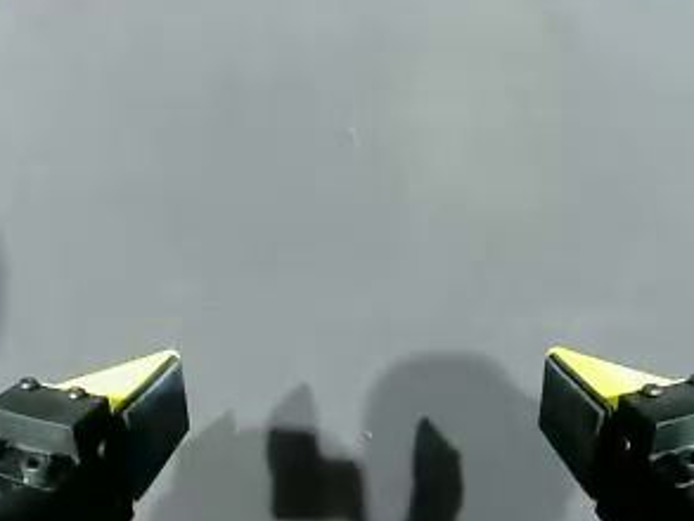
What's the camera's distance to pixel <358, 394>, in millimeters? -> approx. 230 mm
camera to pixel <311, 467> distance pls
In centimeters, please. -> approx. 21.7 cm
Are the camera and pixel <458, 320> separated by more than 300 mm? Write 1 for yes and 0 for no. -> 0
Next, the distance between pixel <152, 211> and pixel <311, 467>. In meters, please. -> approx. 0.158 m
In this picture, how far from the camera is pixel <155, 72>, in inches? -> approx. 11.9 in
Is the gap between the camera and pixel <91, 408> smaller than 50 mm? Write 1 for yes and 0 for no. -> 0
